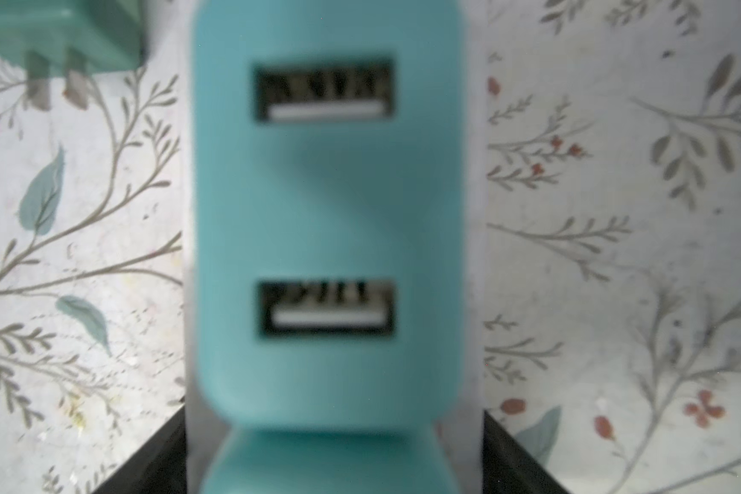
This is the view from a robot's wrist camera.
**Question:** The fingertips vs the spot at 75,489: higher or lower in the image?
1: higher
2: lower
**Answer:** 1: higher

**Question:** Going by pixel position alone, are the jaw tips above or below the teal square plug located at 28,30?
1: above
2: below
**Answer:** 2: below

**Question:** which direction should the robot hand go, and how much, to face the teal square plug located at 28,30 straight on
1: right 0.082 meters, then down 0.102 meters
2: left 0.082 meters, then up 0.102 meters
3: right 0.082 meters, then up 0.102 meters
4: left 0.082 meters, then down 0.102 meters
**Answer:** 2: left 0.082 meters, then up 0.102 meters

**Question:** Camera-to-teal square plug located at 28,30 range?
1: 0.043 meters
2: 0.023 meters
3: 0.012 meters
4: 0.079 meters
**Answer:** 4: 0.079 meters

